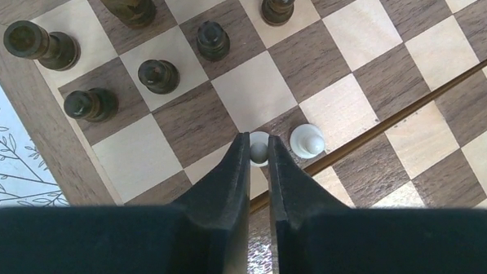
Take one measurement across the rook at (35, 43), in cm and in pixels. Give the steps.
Physical span ≈ 3.1 cm
Endpoints: (4, 33), (78, 58)
Span in pixels = √((78 - 4)² + (58 - 33)²) = 78 px
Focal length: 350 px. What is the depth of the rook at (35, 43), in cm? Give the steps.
Distance from the camera = focal length · physical span / span in pixels = 350 · 3.1 / 78 = 13.9 cm
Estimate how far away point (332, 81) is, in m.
0.169
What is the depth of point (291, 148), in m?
0.163
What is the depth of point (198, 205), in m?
0.075
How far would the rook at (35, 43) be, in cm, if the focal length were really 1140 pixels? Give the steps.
Distance from the camera = focal length · physical span / span in pixels = 1140 · 3.1 / 78 = 45.3 cm
